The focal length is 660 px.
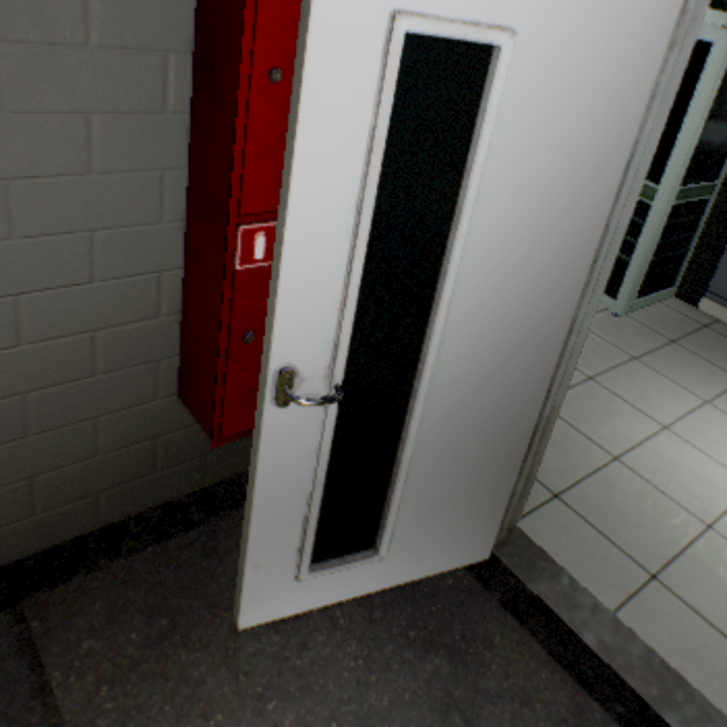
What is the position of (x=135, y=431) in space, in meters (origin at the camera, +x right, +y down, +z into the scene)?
(-0.78, 0.22, 2.39)

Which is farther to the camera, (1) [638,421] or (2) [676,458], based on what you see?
(1) [638,421]

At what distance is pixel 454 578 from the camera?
8.48 ft

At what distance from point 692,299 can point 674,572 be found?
292 centimetres

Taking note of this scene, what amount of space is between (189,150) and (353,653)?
167 centimetres

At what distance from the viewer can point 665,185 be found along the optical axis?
4.10m

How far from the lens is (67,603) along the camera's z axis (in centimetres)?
229

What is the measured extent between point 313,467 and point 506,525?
3.52 ft

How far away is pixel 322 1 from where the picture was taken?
123 cm

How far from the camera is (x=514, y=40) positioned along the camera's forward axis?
1414mm

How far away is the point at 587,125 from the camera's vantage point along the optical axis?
1.65m

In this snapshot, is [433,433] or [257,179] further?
[433,433]

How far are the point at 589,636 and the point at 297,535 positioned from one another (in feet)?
3.79

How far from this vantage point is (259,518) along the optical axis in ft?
6.64

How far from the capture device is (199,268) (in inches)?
80.2

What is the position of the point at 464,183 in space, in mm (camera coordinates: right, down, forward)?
(260, -458, 1611)

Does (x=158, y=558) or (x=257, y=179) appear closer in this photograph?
(x=257, y=179)

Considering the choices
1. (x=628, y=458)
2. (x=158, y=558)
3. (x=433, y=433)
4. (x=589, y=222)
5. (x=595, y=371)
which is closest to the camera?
(x=589, y=222)

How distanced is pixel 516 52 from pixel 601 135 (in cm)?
38

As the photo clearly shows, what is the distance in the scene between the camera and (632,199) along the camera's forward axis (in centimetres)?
204

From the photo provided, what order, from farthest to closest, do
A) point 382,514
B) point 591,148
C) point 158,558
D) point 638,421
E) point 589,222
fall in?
1. point 638,421
2. point 158,558
3. point 382,514
4. point 589,222
5. point 591,148

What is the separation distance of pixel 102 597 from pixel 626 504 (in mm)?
2177

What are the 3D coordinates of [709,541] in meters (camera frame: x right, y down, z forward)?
(1.53, 0.77, 2.94)
